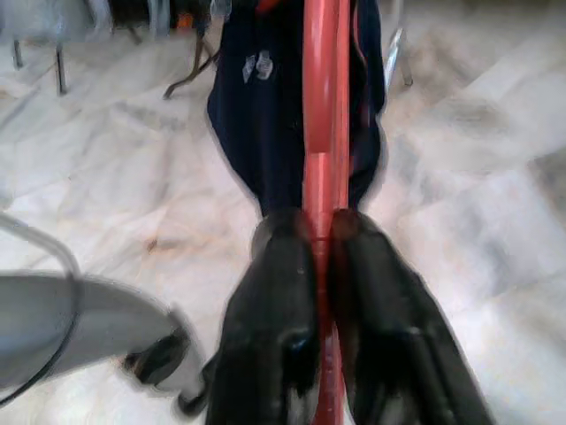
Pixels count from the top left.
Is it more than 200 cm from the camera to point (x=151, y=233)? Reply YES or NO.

NO

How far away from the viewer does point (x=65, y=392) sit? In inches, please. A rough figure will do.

The depth is 31 in.

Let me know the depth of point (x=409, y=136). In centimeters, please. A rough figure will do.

Its depth is about 103 cm.

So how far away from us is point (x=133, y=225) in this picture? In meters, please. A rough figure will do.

The depth is 1.02 m.

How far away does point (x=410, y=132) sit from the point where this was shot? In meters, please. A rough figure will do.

About 1.04 m.

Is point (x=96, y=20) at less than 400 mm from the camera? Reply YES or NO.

YES

